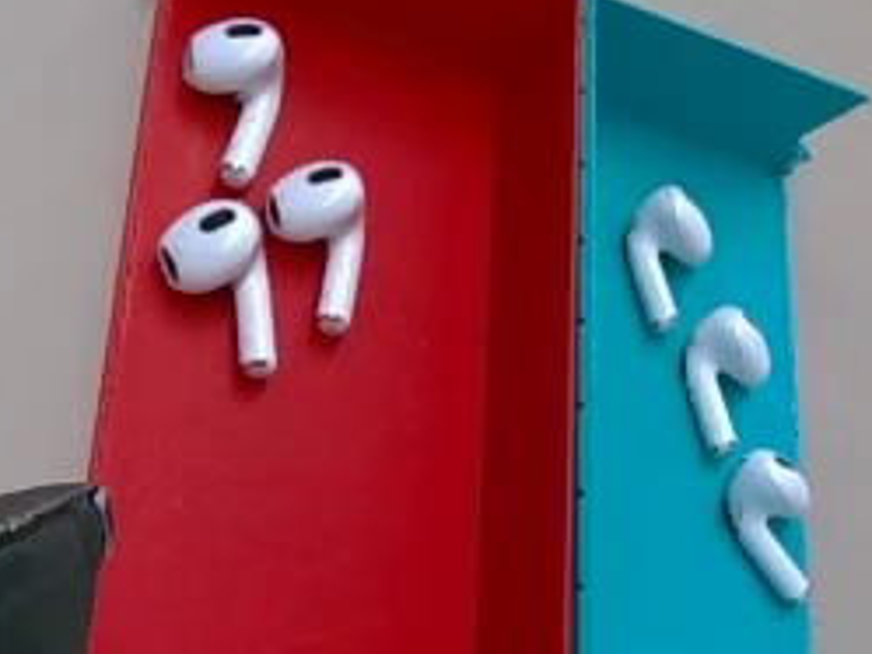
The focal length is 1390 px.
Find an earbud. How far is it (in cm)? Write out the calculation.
Position in the image: (232, 57)
Edges: (234, 19), (234, 187)
Apparent size = 187 - 19 = 168 px
Real size ~ 3.0 cm
Depth = focal length * real size / apparent size = 1390 * 3.0 / 168 = 24.8 cm
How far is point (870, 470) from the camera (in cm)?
29.6
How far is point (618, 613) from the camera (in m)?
0.26
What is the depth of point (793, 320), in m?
0.30
